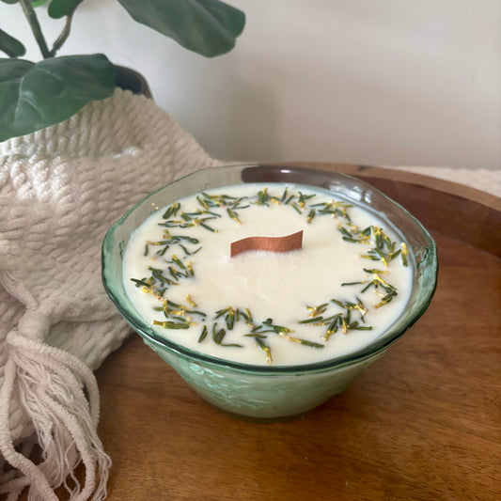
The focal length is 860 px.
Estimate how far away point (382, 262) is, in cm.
39.8
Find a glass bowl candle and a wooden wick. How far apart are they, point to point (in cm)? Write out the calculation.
Glass bowl candle: pixel (269, 281), depth ≈ 38.1 cm
Wooden wick: pixel (268, 243), depth ≈ 39.6 cm
Gap in the image plane ≈ 1.7 cm
Depth gap = 39.6 - 38.1 = 1.5 cm
Straight-line distance = √(gap in the image plane² + depth gap²) = √(1.7² + 1.5²) = 2.3 cm
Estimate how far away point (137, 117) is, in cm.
46.3
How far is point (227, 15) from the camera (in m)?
0.47
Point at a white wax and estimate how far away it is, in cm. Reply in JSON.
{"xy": [270, 279], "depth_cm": 38.2}
